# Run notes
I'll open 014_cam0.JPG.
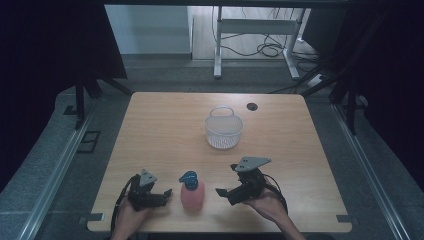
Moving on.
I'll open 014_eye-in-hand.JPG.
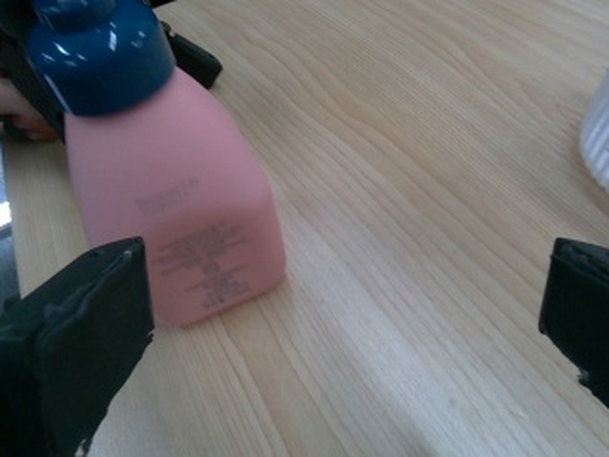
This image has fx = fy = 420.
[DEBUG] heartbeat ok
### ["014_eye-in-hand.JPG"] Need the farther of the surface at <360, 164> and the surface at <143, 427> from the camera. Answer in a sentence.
As for the surface at <360, 164> and the surface at <143, 427>, the farther away is the surface at <360, 164>.

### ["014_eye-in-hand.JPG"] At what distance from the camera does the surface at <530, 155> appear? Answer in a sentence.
Relative to the camera, the surface at <530, 155> sits at a depth of 240 mm.

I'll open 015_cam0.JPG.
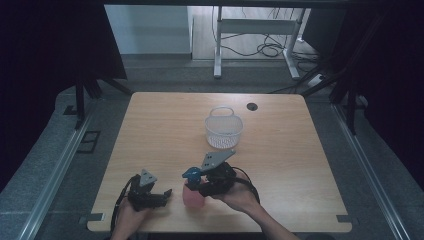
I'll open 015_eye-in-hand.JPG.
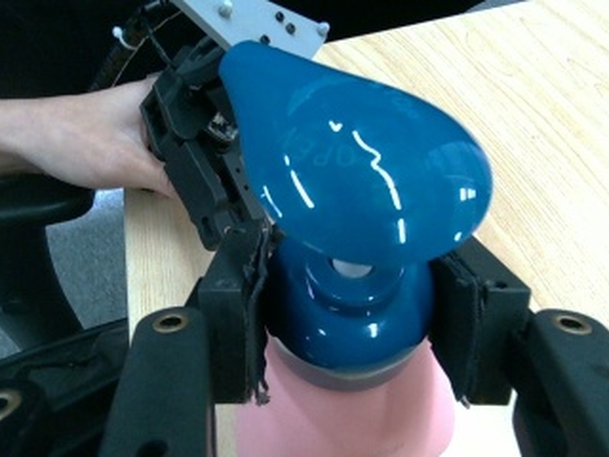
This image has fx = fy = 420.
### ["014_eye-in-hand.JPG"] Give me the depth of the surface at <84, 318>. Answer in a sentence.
The surface at <84, 318> has a depth from the camera of 65 mm.

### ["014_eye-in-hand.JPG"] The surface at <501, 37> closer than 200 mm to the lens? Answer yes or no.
no

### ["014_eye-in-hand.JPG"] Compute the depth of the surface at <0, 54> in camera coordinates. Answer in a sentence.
From where the picture was taken, the surface at <0, 54> is about 218 mm away.

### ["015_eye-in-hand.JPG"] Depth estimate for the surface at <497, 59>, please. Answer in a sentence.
Looking through the camera, the surface at <497, 59> is about 373 mm away.

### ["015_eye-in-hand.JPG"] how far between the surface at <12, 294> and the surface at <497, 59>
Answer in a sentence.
The distance from the surface at <12, 294> to the surface at <497, 59> is 485 mm.

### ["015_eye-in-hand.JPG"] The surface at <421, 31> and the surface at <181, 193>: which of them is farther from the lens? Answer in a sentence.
Measured from the camera, the farther of the surface at <421, 31> and the surface at <181, 193> is the surface at <421, 31>.

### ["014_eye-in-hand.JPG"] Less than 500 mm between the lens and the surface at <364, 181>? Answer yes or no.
yes

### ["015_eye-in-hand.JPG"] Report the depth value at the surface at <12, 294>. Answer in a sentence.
The camera is separated from the surface at <12, 294> by 369 mm.

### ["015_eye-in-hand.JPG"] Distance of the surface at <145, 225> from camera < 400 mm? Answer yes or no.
yes

